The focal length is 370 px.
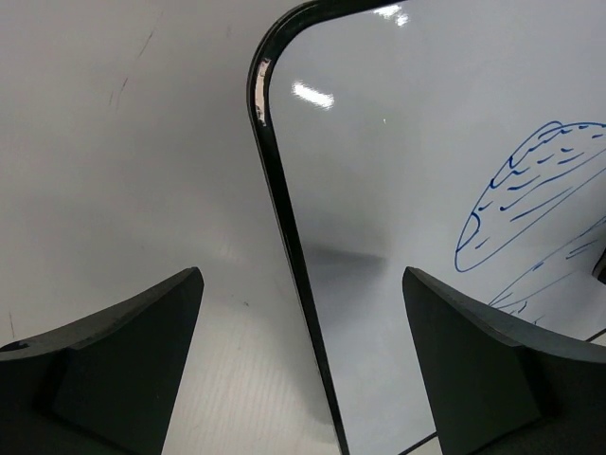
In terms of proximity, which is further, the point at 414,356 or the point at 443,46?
the point at 414,356

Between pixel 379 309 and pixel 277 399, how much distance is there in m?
0.15

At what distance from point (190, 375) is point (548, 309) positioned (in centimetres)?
25.0

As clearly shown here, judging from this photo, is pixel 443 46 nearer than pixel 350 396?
Yes

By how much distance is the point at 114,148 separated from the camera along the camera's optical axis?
247 millimetres

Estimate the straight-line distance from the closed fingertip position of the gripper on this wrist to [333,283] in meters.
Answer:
0.02

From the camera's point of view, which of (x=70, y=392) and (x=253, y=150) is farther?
(x=253, y=150)

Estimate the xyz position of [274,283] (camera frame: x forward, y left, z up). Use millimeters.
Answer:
(279, 23, -38)

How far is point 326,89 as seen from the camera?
0.370 ft

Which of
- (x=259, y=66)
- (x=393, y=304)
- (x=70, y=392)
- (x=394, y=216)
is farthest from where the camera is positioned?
(x=393, y=304)

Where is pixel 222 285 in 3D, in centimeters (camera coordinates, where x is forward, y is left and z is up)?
(26.9, 6.0, -3.8)

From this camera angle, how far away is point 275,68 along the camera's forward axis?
0.346 ft

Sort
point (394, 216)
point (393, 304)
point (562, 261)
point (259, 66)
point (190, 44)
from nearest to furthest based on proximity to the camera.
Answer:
point (259, 66)
point (394, 216)
point (393, 304)
point (562, 261)
point (190, 44)

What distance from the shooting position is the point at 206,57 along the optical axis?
0.856 feet

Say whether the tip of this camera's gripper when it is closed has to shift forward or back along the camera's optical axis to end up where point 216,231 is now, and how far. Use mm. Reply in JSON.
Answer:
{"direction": "forward", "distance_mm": 117}

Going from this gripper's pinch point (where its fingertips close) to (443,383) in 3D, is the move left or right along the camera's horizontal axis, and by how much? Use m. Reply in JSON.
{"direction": "right", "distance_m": 0.042}

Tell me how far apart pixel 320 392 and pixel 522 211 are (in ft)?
0.67

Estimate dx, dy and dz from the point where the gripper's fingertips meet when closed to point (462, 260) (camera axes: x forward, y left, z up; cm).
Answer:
(3.4, -7.9, 0.4)

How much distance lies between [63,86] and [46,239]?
0.326 feet

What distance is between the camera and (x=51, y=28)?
236 mm

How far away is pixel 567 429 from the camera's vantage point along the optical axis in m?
0.06

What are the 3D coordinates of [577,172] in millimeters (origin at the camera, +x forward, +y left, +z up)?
(171, -126, 29)

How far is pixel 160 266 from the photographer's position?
0.843ft

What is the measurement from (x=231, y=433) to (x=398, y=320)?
166 millimetres

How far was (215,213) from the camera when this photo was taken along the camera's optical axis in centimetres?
26.5

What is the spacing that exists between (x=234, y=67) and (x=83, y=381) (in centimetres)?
24.4

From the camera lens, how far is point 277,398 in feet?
0.93
